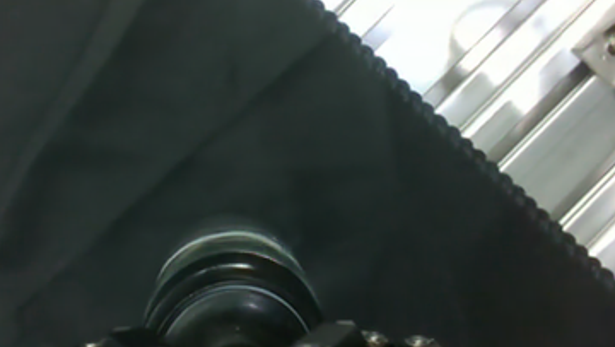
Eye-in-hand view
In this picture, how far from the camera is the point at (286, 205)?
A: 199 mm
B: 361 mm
B
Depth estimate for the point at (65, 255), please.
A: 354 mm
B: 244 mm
A
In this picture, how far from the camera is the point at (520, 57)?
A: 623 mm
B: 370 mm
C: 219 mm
B
